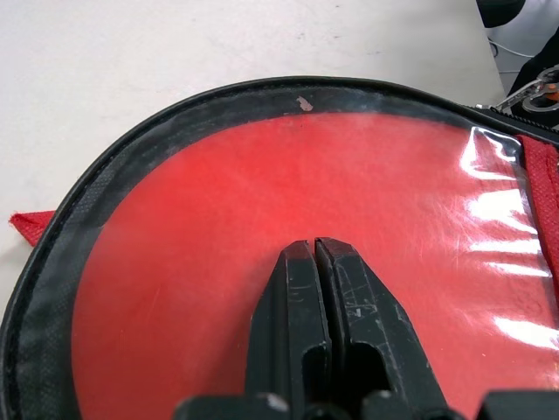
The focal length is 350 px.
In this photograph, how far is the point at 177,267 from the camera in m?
0.104

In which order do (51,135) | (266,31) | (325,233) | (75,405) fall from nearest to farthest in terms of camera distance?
(75,405) < (325,233) < (51,135) < (266,31)

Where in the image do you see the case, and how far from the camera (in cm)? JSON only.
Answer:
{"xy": [218, 202], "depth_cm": 11.6}

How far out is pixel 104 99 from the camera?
0.169 m

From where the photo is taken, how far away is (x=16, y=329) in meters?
0.088

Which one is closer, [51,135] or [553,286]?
[553,286]

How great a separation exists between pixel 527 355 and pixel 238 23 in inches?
8.46

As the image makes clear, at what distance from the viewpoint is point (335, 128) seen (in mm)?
135

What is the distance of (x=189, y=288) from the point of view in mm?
101

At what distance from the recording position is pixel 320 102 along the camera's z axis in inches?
5.52

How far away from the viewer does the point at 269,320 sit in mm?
67

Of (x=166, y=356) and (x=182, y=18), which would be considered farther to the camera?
(x=182, y=18)

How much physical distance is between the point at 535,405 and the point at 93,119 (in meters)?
0.182

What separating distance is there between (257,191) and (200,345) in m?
0.052

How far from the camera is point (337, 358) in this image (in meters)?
0.063

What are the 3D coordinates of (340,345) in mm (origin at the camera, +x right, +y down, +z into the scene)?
(11, 24, 62)

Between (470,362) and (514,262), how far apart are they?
3.9 centimetres

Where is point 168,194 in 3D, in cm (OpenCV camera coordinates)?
(-3.8, -0.6, 11.6)
